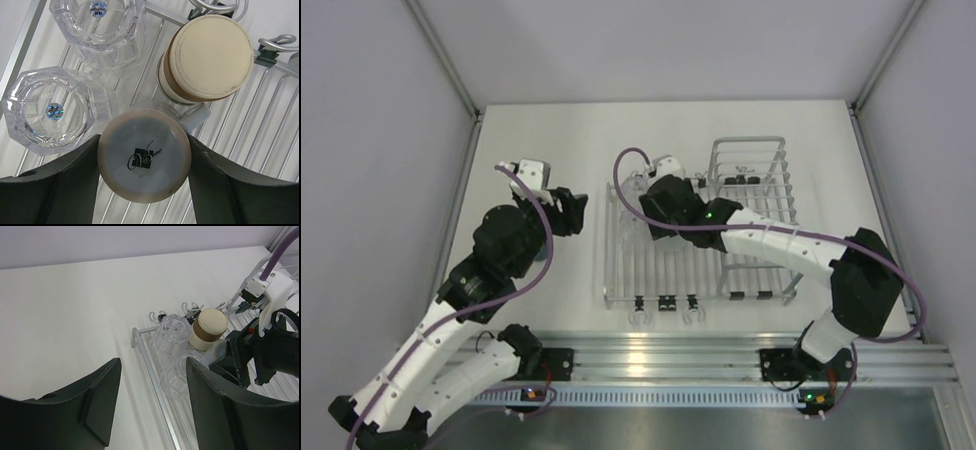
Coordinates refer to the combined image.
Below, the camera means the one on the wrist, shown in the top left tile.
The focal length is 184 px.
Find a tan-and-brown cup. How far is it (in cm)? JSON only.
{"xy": [210, 56], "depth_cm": 13.8}
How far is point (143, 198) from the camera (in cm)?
11.5
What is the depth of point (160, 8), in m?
0.20
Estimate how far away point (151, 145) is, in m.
0.12
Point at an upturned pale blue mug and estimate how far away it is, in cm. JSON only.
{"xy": [144, 161], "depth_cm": 11.5}
